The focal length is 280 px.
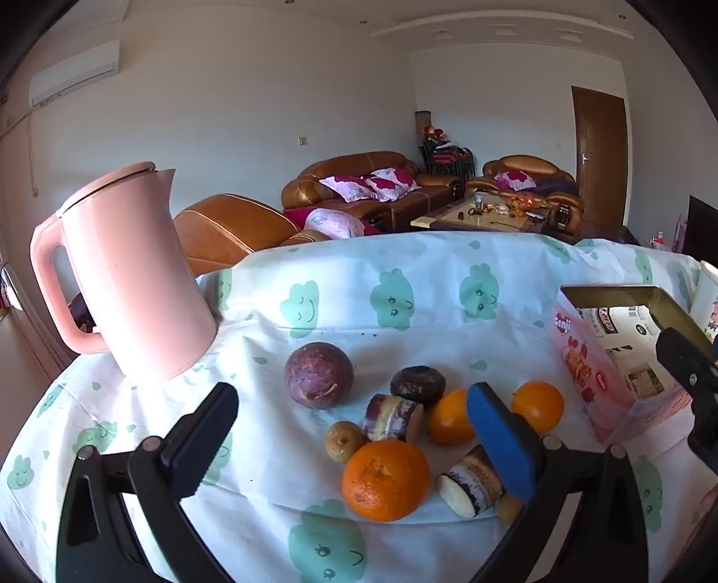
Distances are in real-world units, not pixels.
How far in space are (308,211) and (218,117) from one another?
1438 mm

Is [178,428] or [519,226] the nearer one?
[178,428]

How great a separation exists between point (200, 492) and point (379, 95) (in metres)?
4.205

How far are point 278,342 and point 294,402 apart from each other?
0.269ft

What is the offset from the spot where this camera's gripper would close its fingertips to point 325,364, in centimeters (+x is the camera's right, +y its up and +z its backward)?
(-1.7, -0.3, -4.7)

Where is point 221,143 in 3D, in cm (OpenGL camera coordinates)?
(-109.4, 137.7, -182.4)

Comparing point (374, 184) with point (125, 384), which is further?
point (374, 184)

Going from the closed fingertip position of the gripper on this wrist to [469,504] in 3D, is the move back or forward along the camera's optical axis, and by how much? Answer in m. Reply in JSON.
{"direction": "back", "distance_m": 0.031}

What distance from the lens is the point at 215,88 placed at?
1.560m

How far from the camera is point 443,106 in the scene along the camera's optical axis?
3.364 m

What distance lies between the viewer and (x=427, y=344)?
23.8 cm

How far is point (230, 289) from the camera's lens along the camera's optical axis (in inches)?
12.42

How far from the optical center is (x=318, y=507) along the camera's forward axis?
0.126 meters

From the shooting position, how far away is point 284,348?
0.858 feet

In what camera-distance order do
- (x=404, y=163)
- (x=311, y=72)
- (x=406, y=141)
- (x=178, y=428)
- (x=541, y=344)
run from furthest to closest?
(x=406, y=141) → (x=404, y=163) → (x=311, y=72) → (x=541, y=344) → (x=178, y=428)

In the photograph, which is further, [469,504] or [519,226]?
[519,226]

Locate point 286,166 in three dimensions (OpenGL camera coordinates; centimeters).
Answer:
(-63.2, 137.4, -239.3)

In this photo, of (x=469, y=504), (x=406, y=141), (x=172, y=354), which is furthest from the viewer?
(x=406, y=141)

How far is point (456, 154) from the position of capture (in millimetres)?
3264

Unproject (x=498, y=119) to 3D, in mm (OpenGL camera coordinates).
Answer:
(2209, 2799, -2947)

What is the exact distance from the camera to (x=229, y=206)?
1.087 metres

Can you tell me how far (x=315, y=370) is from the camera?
0.576 feet

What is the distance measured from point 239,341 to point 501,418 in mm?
248

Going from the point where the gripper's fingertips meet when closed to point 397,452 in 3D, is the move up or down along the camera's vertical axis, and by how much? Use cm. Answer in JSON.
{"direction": "down", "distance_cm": 3.9}

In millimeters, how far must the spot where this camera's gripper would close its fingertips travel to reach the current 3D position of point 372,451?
41

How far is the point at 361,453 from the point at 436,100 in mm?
4915

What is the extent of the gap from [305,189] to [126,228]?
235.8cm
